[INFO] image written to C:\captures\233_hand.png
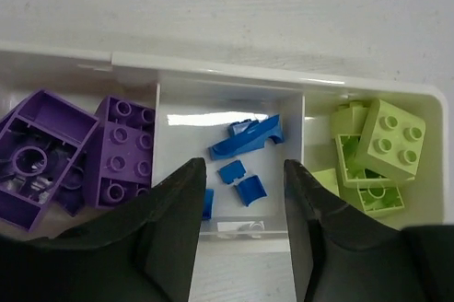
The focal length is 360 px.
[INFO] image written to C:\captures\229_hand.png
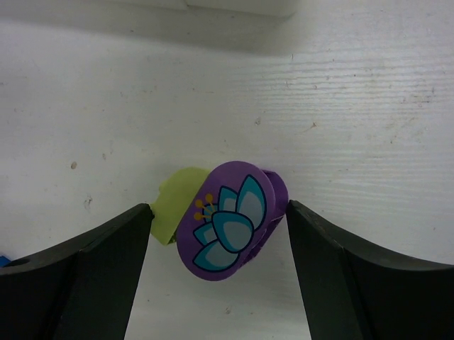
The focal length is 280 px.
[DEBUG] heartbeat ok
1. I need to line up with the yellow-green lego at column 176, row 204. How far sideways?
22 millimetres to the left
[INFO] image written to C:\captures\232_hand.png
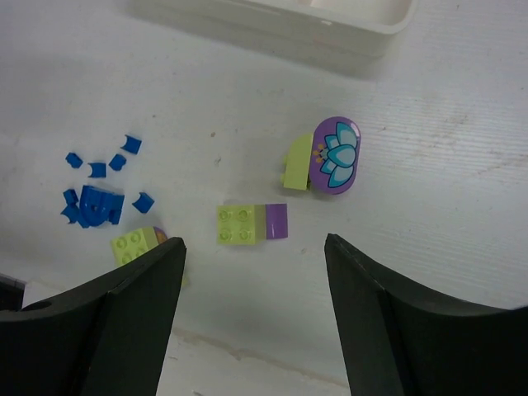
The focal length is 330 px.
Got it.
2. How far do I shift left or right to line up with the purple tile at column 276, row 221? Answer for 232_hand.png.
16 millimetres to the right
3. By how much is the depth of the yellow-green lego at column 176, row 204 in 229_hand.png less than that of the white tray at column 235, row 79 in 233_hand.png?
49 millimetres
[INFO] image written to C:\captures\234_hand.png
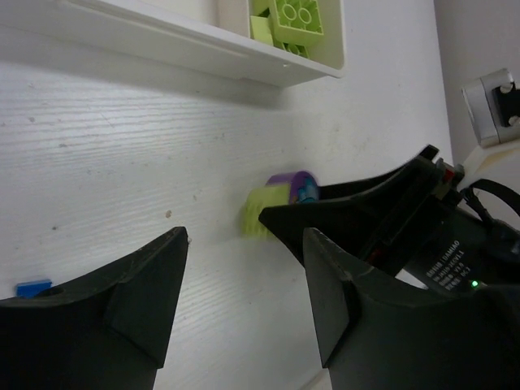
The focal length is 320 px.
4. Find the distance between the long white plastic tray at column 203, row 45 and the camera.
196 millimetres
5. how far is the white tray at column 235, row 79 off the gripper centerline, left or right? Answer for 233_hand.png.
10 millimetres to the left
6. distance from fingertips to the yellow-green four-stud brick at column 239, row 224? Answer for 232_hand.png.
107 millimetres
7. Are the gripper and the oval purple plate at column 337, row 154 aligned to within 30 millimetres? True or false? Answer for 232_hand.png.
False
